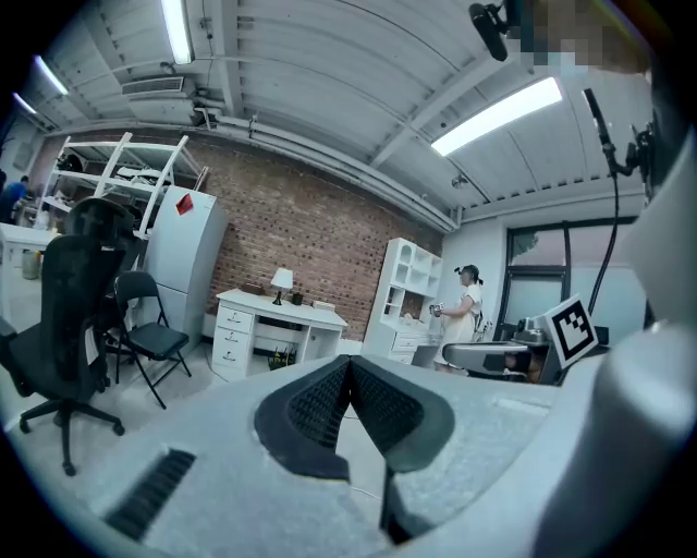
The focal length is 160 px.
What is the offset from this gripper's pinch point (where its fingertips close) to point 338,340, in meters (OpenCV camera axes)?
(-0.123, 0.615, 1.487)

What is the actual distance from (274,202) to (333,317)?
5.188 feet

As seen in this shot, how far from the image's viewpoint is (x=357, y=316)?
2.345m

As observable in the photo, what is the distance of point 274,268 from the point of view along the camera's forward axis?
1891 millimetres

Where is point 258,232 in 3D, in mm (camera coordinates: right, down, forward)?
(-1092, -507, 1802)

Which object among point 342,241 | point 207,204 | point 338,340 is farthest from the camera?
point 342,241

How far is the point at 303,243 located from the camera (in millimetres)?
2022

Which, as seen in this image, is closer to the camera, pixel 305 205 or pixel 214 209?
pixel 214 209

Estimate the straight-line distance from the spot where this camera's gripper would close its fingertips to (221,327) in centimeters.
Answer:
161.3

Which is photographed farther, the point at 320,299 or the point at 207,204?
the point at 320,299

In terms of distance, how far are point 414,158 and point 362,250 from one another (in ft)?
4.945

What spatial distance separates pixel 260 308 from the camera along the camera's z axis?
4.253ft

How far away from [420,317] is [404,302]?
49.6cm

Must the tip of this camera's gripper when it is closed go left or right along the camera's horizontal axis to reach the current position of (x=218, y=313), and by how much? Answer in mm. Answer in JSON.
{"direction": "left", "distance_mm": 1140}

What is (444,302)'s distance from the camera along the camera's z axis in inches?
105.59

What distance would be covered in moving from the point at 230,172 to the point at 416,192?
2838mm

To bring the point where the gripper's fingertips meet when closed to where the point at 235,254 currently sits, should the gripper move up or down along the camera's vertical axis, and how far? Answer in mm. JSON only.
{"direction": "up", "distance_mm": 291}

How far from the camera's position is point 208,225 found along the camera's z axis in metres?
1.148

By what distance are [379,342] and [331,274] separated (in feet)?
3.588

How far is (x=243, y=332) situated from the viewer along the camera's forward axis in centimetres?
126.7

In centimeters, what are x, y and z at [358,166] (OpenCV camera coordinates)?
(11.6, -135.1, 182.8)

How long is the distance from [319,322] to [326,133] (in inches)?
92.50

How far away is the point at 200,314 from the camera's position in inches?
55.37

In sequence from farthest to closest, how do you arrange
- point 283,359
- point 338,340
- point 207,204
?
point 283,359, point 338,340, point 207,204

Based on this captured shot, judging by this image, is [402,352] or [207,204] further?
[402,352]

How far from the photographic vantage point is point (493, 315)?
189.2cm

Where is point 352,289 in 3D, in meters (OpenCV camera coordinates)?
(0.040, 0.206, 2.305)
